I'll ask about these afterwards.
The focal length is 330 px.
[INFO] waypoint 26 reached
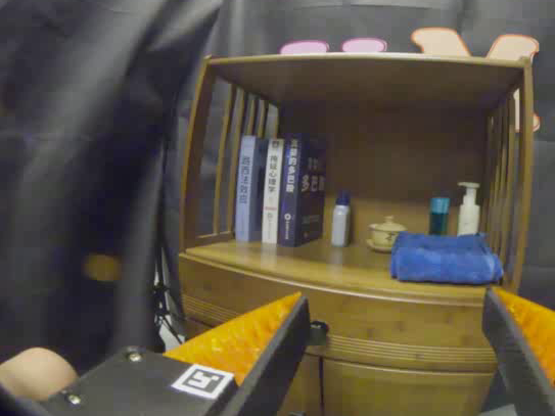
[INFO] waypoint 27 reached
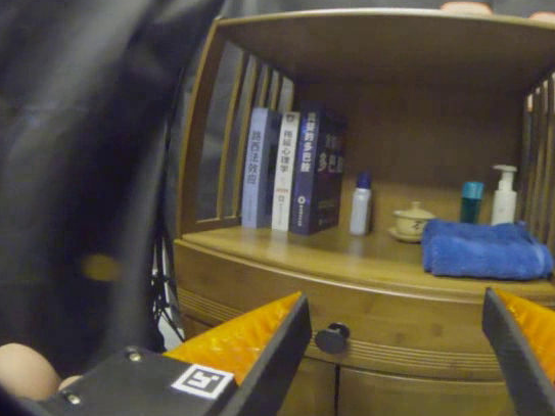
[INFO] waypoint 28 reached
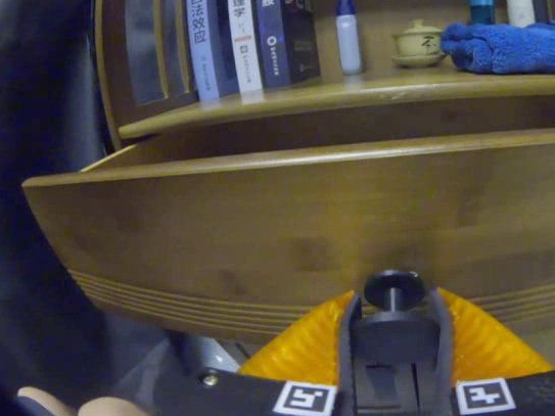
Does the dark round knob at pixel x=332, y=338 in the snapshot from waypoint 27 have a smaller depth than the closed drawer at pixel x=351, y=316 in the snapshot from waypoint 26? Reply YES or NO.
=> YES
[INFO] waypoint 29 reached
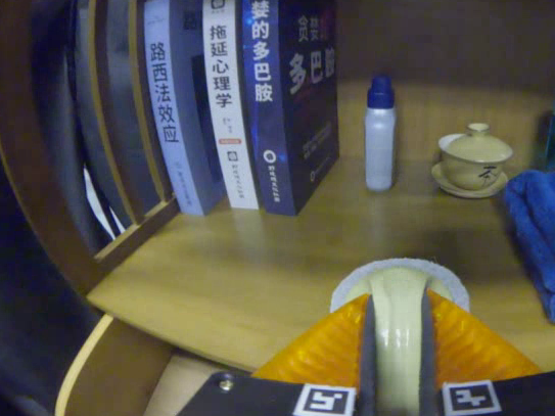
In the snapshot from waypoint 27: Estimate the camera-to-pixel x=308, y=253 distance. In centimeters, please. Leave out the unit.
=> 49.5
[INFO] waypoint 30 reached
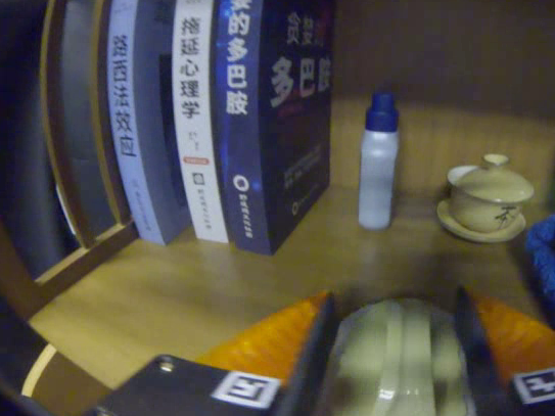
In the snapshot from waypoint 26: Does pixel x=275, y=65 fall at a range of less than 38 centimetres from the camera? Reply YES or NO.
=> NO
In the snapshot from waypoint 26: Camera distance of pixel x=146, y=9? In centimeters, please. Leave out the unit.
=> 74.7
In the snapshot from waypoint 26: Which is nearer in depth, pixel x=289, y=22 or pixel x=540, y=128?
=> pixel x=540, y=128
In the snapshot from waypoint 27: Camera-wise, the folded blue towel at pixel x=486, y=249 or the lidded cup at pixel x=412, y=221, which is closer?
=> folded blue towel
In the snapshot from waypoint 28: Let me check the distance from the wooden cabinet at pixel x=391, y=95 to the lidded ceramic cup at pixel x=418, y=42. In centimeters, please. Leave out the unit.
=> 25.2
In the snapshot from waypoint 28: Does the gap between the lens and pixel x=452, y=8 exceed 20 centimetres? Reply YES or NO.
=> YES
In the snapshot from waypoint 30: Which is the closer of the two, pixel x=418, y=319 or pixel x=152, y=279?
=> pixel x=418, y=319
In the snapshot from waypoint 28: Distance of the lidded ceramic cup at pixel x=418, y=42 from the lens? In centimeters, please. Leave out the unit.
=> 37.7
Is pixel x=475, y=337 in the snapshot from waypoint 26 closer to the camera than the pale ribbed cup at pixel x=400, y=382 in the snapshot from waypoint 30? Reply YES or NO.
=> NO
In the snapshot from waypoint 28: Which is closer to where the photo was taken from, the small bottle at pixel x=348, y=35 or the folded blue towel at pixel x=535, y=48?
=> folded blue towel
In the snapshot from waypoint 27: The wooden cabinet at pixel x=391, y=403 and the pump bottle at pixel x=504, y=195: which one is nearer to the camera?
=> wooden cabinet
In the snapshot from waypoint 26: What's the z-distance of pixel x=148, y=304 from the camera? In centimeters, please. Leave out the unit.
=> 94.6
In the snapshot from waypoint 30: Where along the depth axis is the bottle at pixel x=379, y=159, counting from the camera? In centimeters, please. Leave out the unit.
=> 26.5
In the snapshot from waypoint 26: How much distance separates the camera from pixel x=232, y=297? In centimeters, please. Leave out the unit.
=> 54.1
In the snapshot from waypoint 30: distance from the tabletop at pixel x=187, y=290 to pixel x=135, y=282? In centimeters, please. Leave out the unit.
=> 5.0
